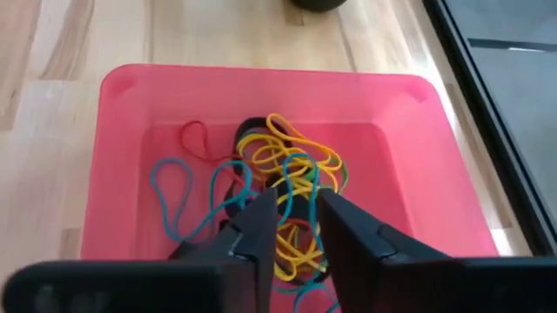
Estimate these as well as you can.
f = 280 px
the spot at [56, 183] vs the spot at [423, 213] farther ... the spot at [423, 213]
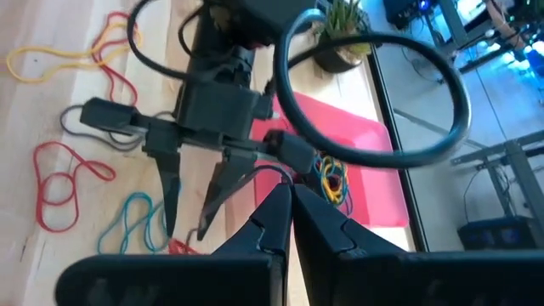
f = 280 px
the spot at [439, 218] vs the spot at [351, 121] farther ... the spot at [439, 218]
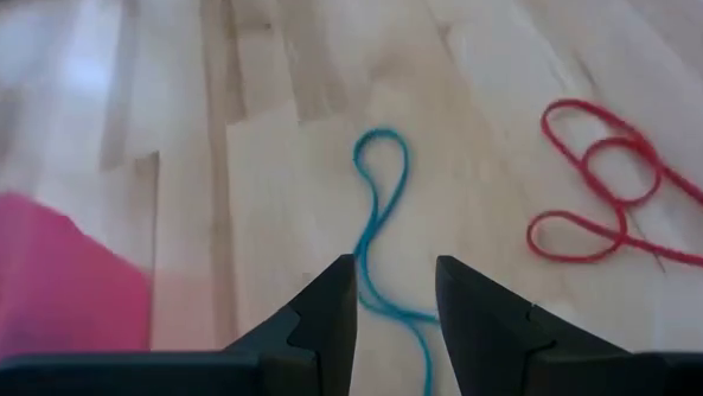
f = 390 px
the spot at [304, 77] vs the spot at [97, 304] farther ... the spot at [304, 77]
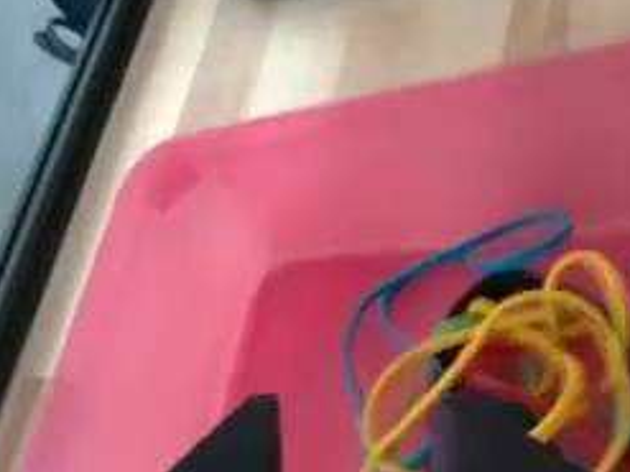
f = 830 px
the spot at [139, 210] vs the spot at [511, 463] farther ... the spot at [139, 210]
